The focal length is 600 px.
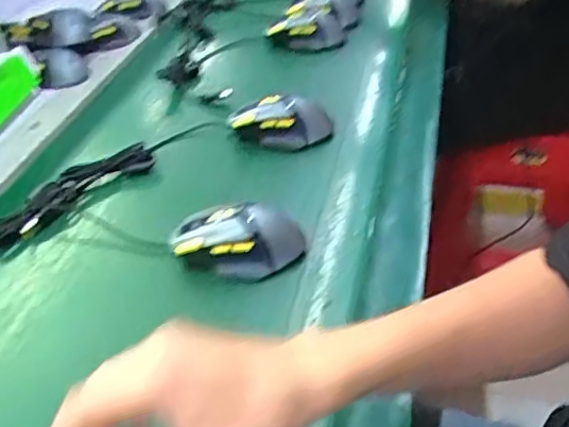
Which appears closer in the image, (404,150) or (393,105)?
(404,150)

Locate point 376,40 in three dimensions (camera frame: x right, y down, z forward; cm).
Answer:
(14.9, -27.9, 97.6)

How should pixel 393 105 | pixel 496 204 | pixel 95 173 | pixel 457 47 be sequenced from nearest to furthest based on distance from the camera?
pixel 95 173 < pixel 393 105 < pixel 457 47 < pixel 496 204

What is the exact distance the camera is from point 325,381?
12.42 inches

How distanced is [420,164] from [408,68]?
22.9cm

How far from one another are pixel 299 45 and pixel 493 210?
99.2 cm

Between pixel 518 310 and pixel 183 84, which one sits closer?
pixel 518 310

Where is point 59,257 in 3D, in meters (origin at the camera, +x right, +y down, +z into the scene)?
(-0.210, 0.041, 0.563)

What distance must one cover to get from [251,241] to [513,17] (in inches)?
29.72

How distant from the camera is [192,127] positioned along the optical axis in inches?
27.98

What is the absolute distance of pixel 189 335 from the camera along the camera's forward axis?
12.99 inches

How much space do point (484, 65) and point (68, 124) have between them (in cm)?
71.2

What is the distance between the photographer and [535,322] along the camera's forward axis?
15.07 inches

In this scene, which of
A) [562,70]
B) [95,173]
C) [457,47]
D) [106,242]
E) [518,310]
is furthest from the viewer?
[562,70]

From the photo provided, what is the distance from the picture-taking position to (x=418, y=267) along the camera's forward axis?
1.669 feet

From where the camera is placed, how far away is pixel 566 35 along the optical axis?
3.590 feet

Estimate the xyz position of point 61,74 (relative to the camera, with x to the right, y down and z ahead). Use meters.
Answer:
(-0.306, -0.190, 0.825)

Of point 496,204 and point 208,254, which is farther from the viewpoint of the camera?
point 496,204

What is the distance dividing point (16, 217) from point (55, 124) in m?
0.214

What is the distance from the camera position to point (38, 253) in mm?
569

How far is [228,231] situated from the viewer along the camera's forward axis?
1.726 feet

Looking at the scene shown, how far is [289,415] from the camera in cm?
30.4
